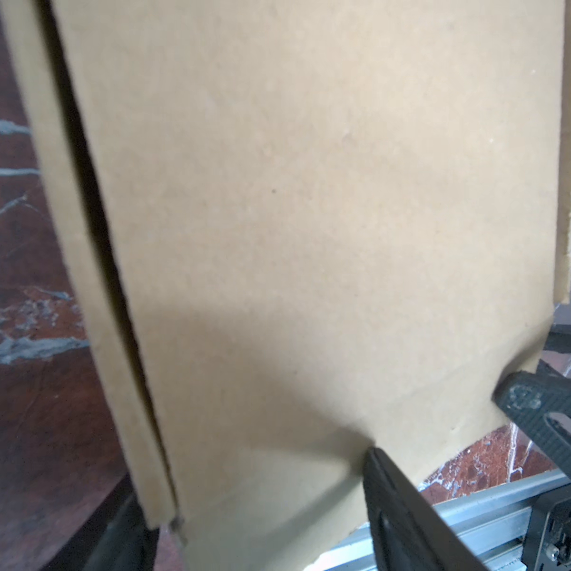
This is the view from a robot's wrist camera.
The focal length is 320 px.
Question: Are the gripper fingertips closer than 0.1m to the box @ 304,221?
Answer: yep

